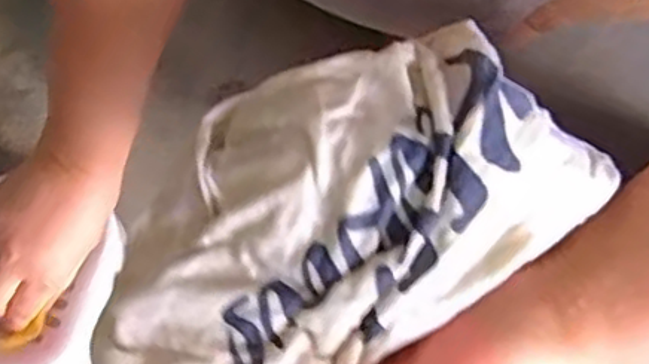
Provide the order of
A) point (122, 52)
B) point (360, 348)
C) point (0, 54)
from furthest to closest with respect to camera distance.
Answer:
point (0, 54) > point (122, 52) > point (360, 348)

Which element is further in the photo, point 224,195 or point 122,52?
point 122,52

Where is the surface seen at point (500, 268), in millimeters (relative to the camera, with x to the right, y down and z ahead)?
(56, 29, 289)

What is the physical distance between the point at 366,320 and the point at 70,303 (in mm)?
351

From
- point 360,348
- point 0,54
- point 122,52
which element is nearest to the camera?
point 360,348

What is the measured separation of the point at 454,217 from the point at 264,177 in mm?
62

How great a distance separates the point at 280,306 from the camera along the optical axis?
0.28 meters

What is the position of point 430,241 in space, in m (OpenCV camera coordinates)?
(0.033, 0.019, 0.279)

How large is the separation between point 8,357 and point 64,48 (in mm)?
236

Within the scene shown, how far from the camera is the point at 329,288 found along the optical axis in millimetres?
278

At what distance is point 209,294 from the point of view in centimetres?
28.3

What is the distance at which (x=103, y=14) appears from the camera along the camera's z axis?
421 millimetres

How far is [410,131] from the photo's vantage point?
286mm

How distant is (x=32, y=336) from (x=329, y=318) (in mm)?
367

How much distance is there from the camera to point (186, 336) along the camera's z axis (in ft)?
0.94

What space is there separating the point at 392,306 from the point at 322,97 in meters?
0.07

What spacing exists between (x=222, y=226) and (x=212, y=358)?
45 mm

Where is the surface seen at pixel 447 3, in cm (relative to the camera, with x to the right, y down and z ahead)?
(8.2, -12.2, 62.7)

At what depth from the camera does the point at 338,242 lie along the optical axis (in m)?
0.28

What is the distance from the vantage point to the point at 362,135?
0.935ft

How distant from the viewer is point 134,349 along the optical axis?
0.29 m
